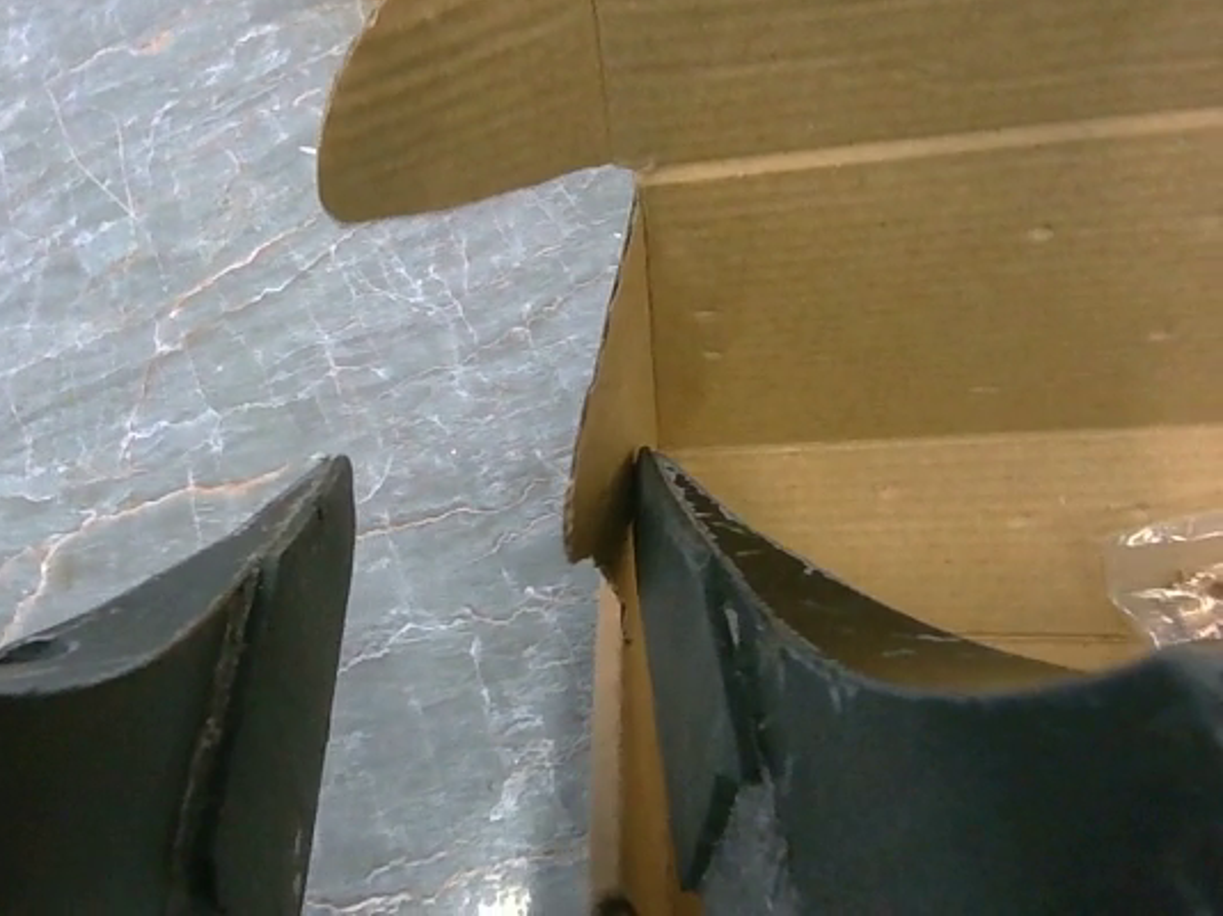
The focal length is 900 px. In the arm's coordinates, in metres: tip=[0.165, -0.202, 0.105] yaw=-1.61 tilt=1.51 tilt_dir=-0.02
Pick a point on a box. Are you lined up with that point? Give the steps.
Box: pixel (898, 58)
Spot straight below the gripper: (577, 666)
Error right in the image ≈ 0.067 m
Error up in the image ≈ 0.031 m
Image right, in the arm's axes = (cos(yaw), sin(yaw)) = (cos(-1.61), sin(-1.61)) = (-0.039, -0.999)
Image up, in the arm's axes = (-sin(yaw), cos(yaw)) = (0.999, -0.039)
Move = error right × image right + error up × image up = 0.067 × (-0.039, -0.999) + 0.031 × (0.999, -0.039) = (0.028, -0.068) m
New position = tip + move = (0.165, -0.202) + (0.028, -0.068) = (0.193, -0.270) m
Length of the move = √(0.028² + (-0.068)²) = 0.074 m
Lined up (within 0.02 m)? 0.074 ≥ 0.02, so no
